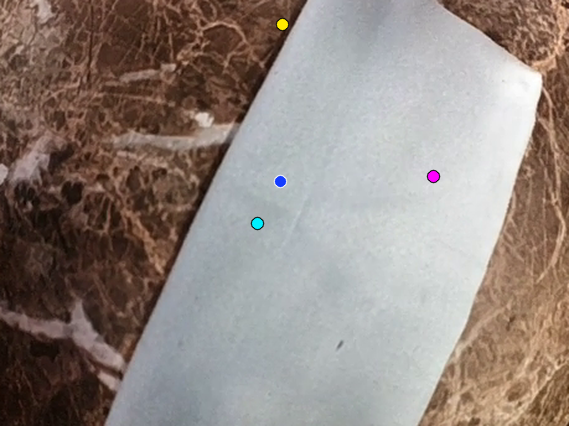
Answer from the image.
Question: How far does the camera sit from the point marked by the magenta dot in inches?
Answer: 3.9

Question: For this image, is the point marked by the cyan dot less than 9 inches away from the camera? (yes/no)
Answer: yes

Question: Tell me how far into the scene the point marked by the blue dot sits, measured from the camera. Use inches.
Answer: 3.8

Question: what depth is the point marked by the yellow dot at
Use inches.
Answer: 3.9

